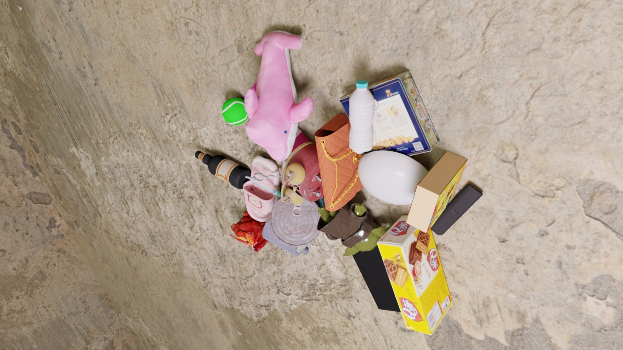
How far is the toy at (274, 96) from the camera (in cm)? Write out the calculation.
Edge pixels: (298, 35), (273, 159)
Real size across the view ≈ 25.4 cm
Apparent size = sqrt((298 - 273)^2 + (159 - 35)^2) = 126 px
Focal length ≈ 450 px
Distance from the camera = focal length * real size / apparent size = 450 * 25.4 / 126 = 90.7 cm
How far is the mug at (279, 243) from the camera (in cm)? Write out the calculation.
Edge pixels: (264, 224), (306, 253)
Real size across the view ≈ 13.7 cm
Apparent size = sqrt((306 - 264)^2 + (253 - 224)^2) = 51 px
Distance from the camera = focal length * real size / apparent size = 450 * 13.7 / 51 = 120.9 cm
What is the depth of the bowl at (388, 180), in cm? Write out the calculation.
Edge pixels: (359, 160), (415, 189)
Real size across the view ≈ 12.3 cm
Apparent size = sqrt((415 - 359)^2 + (189 - 160)^2) = 63 px
Distance from the camera = focal length * real size / apparent size = 450 * 12.3 / 63 = 87.9 cm
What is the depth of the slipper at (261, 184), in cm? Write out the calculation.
Edge pixels: (272, 161), (251, 216)
Real size across the view ≈ 15.7 cm
Apparent size = sqrt((272 - 251)^2 + (216 - 161)^2) = 59 px
Distance from the camera = focal length * real size / apparent size = 450 * 15.7 / 59 = 119.7 cm
